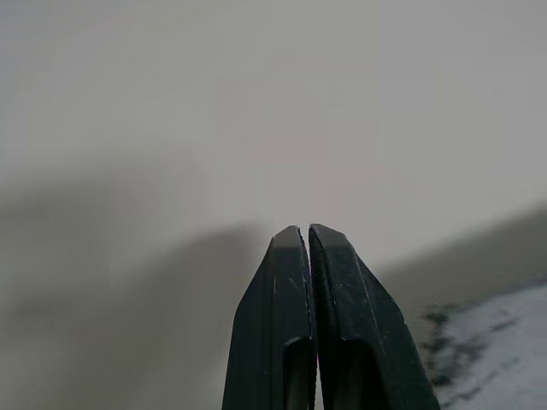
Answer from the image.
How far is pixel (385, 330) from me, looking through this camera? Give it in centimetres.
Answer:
About 6.1 centimetres.
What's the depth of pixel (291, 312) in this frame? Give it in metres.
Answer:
About 0.063 metres.
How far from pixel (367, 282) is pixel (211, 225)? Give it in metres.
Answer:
About 0.063 metres.
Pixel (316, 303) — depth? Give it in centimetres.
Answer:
About 7.1 centimetres.
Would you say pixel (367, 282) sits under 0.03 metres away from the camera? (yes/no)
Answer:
No.
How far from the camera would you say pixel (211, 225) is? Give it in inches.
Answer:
About 4.6 inches.
